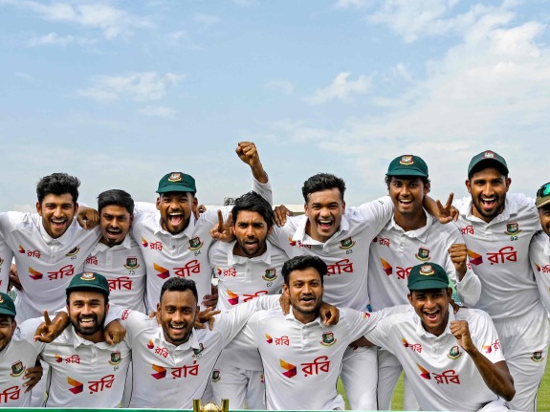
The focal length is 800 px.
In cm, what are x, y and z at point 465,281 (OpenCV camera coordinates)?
(147, 59, 621)

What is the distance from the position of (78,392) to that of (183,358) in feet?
2.64

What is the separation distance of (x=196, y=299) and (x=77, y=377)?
3.37 ft

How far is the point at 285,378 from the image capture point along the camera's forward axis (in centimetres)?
579

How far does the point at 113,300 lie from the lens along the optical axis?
21.9 feet

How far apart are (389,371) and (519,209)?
5.39 feet

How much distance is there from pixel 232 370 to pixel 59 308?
1.77m

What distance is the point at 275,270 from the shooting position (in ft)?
21.1

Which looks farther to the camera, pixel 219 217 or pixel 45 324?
pixel 219 217

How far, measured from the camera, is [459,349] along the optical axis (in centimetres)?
562

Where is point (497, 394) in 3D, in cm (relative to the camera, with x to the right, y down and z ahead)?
(155, 132, 560)

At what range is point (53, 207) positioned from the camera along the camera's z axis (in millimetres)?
6466

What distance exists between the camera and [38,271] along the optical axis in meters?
6.79

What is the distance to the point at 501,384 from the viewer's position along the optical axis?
5.46m

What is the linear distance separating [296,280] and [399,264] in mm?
1198

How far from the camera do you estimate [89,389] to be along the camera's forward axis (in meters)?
5.66

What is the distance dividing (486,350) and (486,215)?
116 cm

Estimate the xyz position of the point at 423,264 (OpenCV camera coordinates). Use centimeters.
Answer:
(106, 42, 576)

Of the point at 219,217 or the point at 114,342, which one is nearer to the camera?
the point at 114,342

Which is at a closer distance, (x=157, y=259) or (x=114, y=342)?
(x=114, y=342)

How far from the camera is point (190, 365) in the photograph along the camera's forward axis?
18.8 ft
